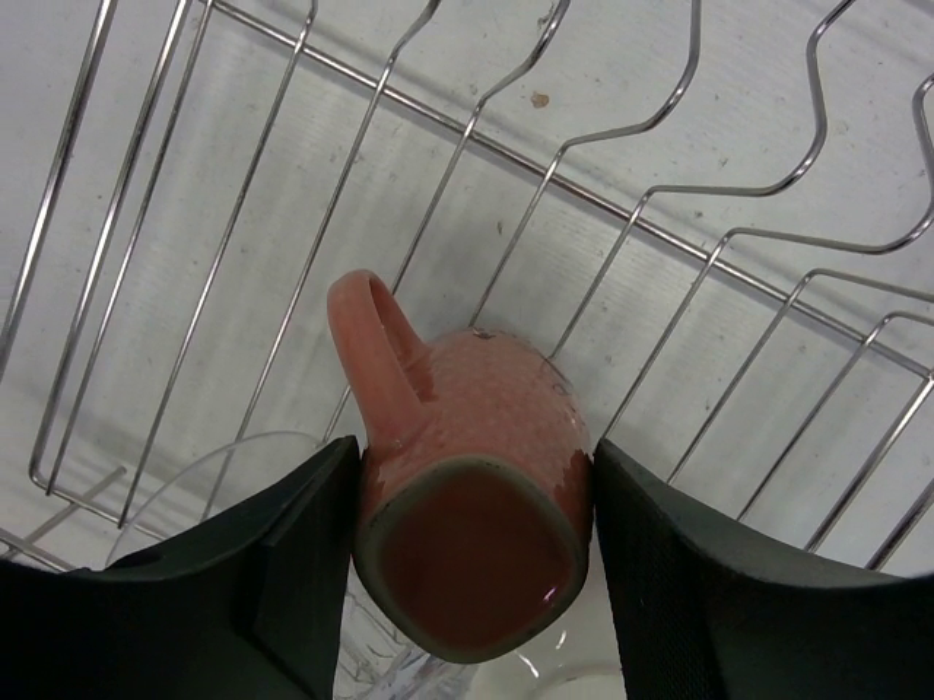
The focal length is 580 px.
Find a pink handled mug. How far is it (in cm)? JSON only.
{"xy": [475, 524], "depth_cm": 11.5}
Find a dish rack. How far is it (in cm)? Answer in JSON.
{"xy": [575, 175], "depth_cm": 20.8}
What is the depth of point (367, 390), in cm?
13.0
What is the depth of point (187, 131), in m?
0.21
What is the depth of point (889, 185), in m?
0.20
